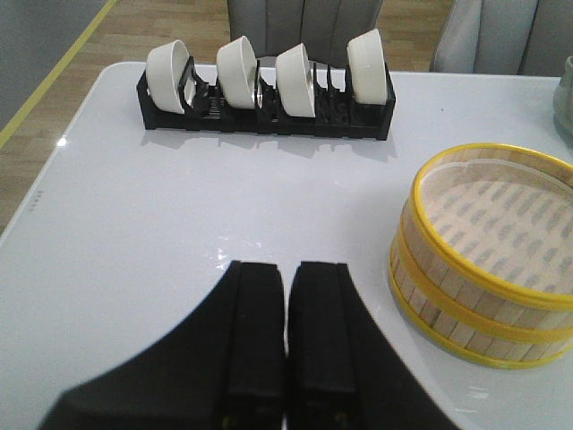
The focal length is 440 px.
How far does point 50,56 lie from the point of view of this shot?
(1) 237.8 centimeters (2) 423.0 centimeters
1
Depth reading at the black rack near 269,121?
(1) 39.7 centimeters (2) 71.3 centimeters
2
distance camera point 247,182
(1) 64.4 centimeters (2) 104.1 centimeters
1
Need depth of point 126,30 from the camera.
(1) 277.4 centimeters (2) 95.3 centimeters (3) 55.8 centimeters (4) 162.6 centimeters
1
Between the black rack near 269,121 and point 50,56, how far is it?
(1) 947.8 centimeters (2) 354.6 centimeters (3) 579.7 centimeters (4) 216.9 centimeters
4
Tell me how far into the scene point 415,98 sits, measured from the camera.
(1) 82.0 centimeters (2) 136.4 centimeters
1
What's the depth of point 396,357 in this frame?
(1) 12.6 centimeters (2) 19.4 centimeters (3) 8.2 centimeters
3
